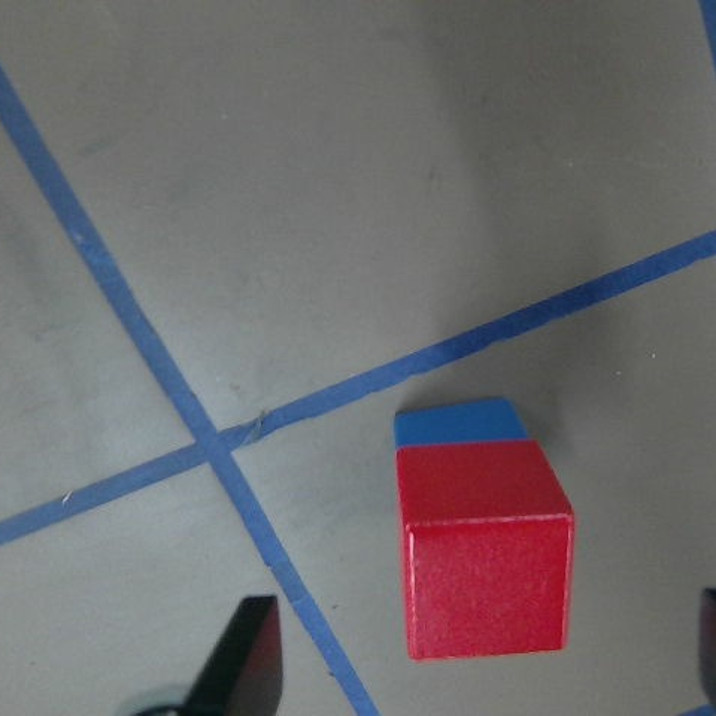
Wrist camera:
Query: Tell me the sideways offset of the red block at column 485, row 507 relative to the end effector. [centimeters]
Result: 0.3 centimeters right
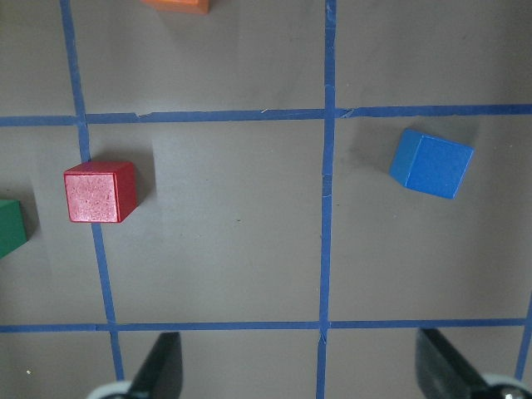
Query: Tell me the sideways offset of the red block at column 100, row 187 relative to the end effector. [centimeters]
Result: 16.4 centimeters left
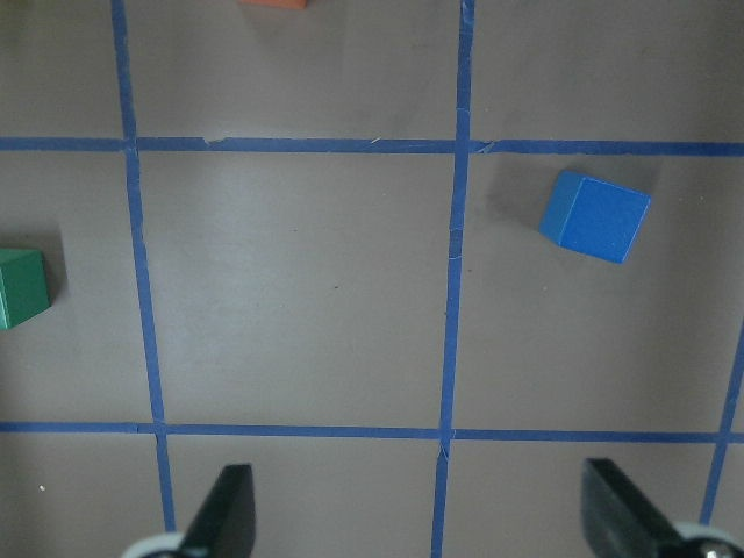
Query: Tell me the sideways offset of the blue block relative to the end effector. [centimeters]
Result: 13.2 centimeters right
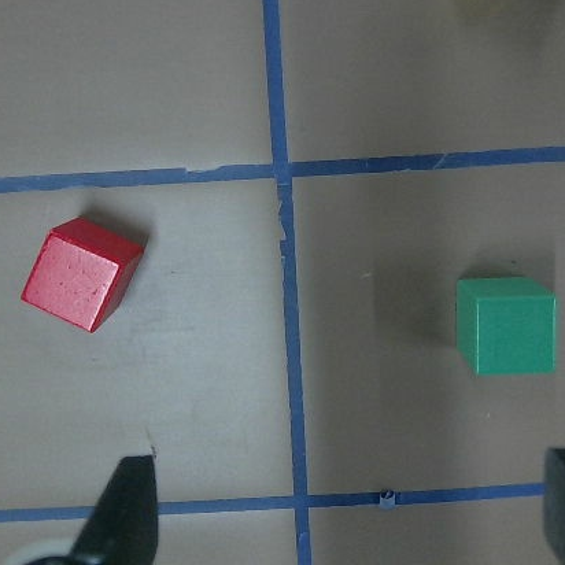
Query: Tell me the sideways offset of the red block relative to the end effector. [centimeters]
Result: 13.7 centimeters left
